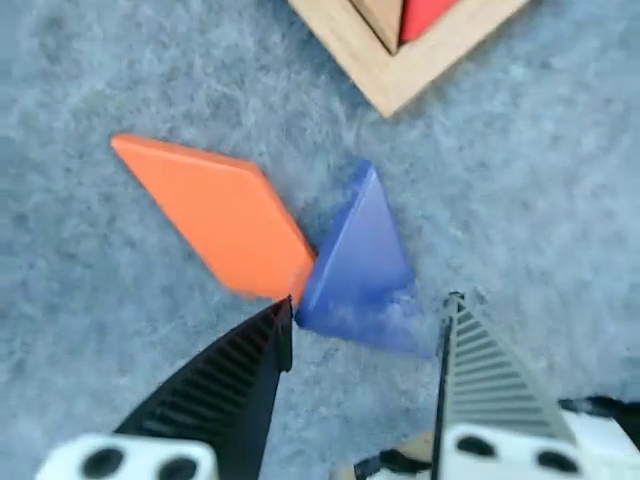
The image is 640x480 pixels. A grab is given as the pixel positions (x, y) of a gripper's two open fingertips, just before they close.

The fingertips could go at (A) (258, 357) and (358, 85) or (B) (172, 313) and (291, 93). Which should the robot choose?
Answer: B

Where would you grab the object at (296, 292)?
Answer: [[161, 290], [455, 187]]

